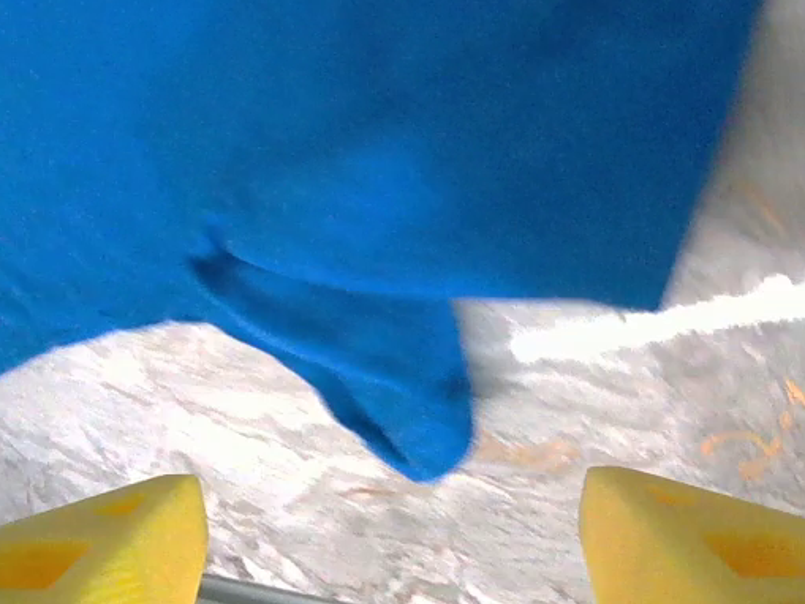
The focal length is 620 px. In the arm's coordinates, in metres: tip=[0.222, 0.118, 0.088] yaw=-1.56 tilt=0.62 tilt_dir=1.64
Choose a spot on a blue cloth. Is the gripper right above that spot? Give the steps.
Blue cloth: at (298, 116)
Going straight down, the gripper lands at: (551, 318)
Offset right in the image ≈ -0.075 m
Offset up in the image ≈ 0.036 m
Image right, in the arm's axes = (cos(yaw), sin(yaw)) = (cos(-1.56), sin(-1.56)) = (0.011, -1.000)
Image up, in the arm's axes = (-sin(yaw), cos(yaw)) = (1.000, 0.011)
Move = offset right × image right + offset up × image up = -0.075 × (0.011, -1.000) + 0.036 × (1.000, 0.011) = (0.035, 0.075) m
Target = tip + move = (0.222, 0.118) + (0.035, 0.075) = (0.257, 0.193) m
Length of the move = √(0.035² + 0.075²) = 0.083 m
Lined up (within 0.02 m)? 0.083 ≥ 0.02, so no
